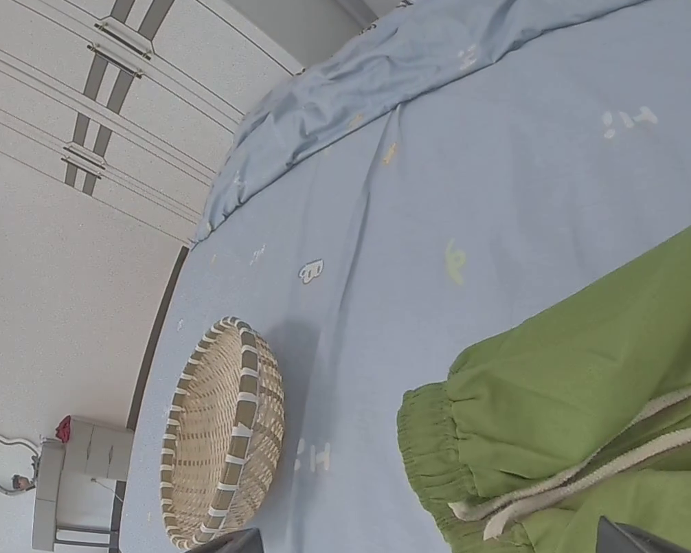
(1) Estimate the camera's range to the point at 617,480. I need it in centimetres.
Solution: about 9.6 centimetres
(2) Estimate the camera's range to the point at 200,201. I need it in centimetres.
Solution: about 187.9 centimetres
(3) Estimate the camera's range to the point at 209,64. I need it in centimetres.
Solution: about 116.5 centimetres
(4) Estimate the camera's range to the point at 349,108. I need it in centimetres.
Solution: about 63.0 centimetres
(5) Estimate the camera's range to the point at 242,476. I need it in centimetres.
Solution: about 29.4 centimetres
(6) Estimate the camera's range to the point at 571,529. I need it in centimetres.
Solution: about 9.0 centimetres
